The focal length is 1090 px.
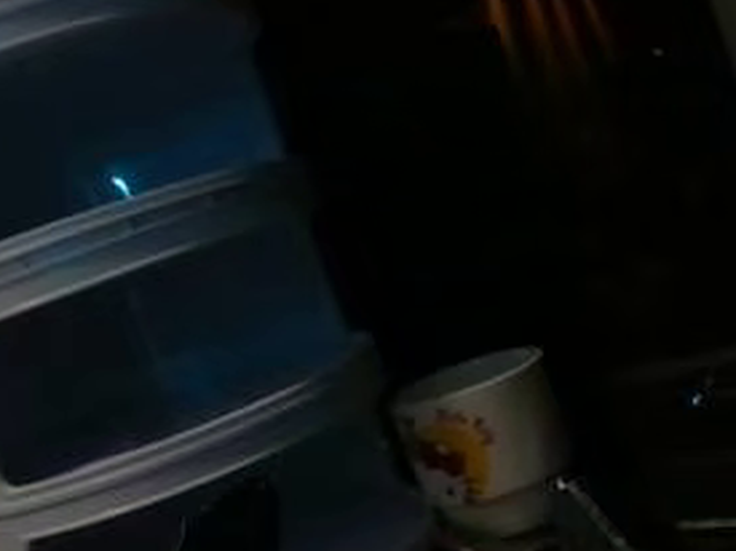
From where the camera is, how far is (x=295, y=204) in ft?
1.76

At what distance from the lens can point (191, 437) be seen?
1.581ft

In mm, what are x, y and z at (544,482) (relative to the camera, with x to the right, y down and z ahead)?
(88, 104, 545)

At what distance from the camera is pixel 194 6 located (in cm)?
54.7

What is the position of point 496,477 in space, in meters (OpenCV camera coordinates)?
(0.064, 0.101, 0.542)

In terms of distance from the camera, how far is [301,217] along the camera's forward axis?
537 millimetres

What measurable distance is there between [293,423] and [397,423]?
0.288ft

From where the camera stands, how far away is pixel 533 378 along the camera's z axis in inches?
21.62

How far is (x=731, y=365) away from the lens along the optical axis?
1.815 feet

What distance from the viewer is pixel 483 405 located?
0.54 meters

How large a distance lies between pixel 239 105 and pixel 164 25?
0.07 m

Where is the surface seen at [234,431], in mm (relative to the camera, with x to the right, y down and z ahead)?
(-60, 70, 485)

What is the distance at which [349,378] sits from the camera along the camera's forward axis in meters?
0.53

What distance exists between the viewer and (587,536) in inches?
3.88
